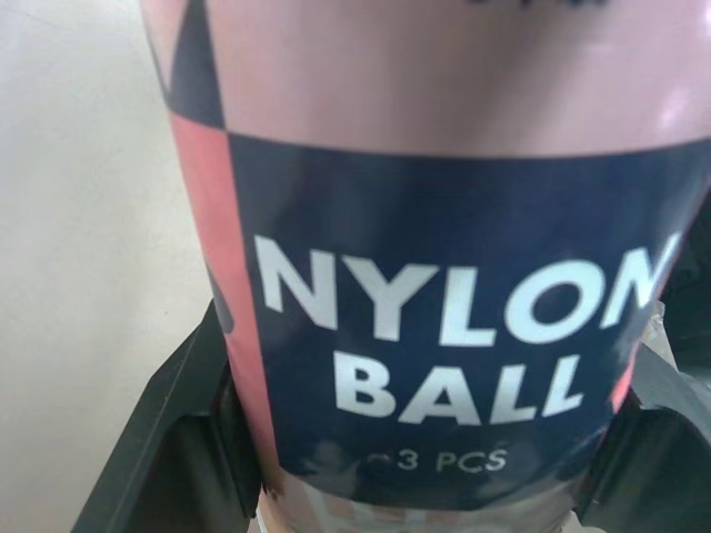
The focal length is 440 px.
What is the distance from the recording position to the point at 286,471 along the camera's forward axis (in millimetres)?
60

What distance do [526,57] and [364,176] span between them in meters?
0.02

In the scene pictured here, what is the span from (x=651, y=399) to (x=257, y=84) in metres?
0.06

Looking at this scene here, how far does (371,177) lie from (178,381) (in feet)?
0.13

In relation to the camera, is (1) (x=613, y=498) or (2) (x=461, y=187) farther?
(1) (x=613, y=498)

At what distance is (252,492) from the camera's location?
0.07 meters

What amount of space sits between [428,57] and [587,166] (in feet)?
0.06

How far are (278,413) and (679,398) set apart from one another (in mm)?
53

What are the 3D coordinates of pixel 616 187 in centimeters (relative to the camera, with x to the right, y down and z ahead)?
(2.6, -0.8, 4.3)

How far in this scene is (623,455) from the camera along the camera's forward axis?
0.196 ft

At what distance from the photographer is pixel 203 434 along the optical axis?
0.06 metres

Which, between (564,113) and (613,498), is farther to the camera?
(613,498)

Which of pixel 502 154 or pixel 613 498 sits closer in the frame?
pixel 502 154

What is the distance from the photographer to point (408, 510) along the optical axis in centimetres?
5.8

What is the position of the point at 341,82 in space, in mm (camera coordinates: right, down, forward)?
(-1, -16, 39)

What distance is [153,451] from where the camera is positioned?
54 mm

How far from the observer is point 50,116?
138 mm

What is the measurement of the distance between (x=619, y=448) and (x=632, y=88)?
48 mm

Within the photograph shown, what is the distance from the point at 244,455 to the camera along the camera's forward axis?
0.209ft

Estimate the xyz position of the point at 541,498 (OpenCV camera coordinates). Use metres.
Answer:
(0.025, 0.032, 0.059)

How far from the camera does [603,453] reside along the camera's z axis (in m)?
0.06
